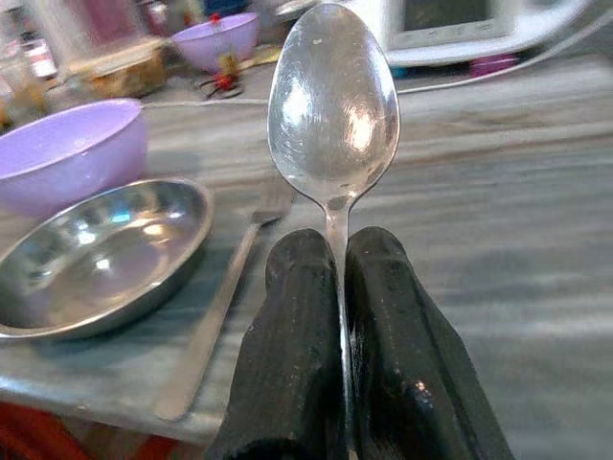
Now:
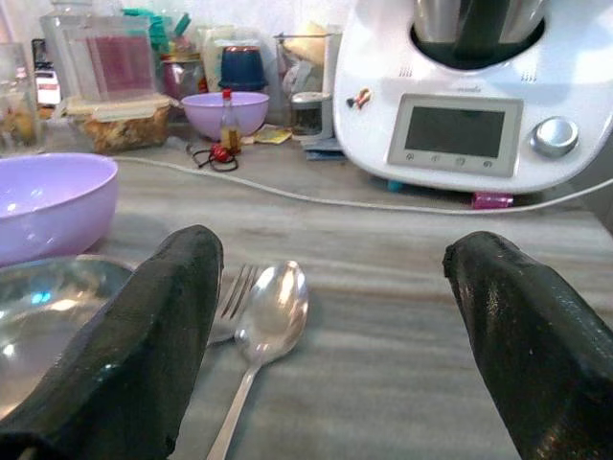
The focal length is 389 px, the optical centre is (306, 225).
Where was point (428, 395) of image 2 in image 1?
[450, 224]
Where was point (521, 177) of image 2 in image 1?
[519, 33]
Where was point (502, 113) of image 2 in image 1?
out of view
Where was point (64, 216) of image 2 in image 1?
[111, 151]
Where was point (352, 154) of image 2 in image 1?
hidden
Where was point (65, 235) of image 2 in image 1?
[116, 169]
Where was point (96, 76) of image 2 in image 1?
[84, 31]
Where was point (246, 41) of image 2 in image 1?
out of view
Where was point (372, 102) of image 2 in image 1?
out of view
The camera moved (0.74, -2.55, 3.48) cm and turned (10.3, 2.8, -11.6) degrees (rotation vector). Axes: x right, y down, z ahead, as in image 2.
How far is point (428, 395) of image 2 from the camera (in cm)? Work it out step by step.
Match in image 1: (450, 224)
Lens distortion: small
Without the rotation = (450, 224) rotated by (-10.3, -2.8, 11.6) degrees = (422, 321)
Parallax in y = 321 - 395 = -74 px
Pixels from centre = 321 - 225 = 96 px
Depth = (focal length * move down - pixels from centre * move ahead) / parallax = (389 * (-2.55) - 96 * 3.48) / (-74) = (-991.95 - 334.08) / (-74) = -1326.03 / (-74) = 17.9 cm
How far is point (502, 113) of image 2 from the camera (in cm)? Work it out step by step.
Match in image 1: out of view, so can't triangulate
Depth by eye ≈ 37.5 cm
